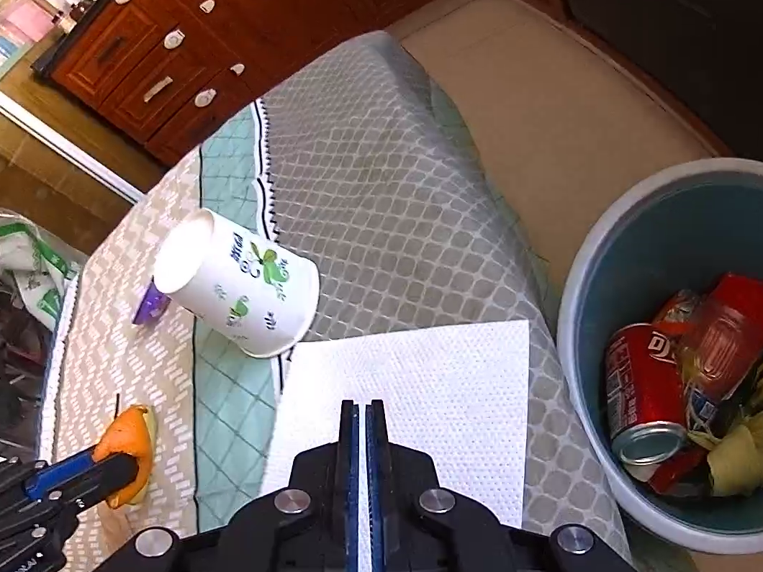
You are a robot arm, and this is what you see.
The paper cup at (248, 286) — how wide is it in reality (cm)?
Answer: around 5.8 cm
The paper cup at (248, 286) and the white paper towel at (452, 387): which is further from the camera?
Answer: the paper cup
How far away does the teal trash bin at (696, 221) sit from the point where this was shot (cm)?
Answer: around 24.7 cm
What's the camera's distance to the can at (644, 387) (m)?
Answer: around 0.251 m
